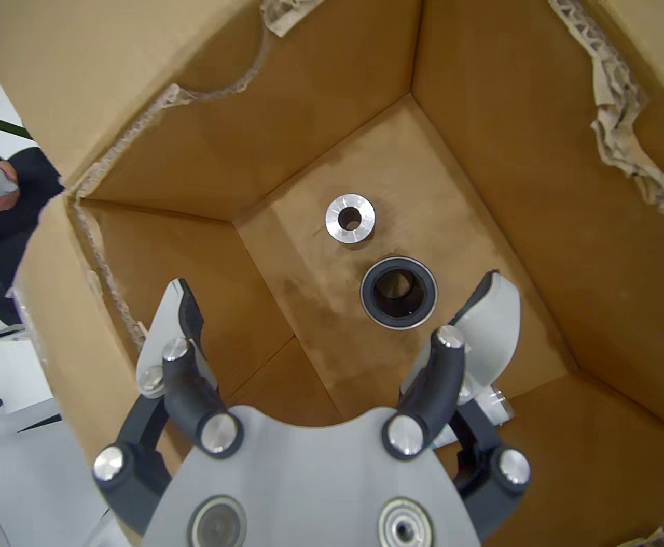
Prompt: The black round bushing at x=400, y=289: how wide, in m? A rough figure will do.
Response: Approximately 0.06 metres

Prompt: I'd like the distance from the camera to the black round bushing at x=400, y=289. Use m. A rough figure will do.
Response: Approximately 0.22 metres

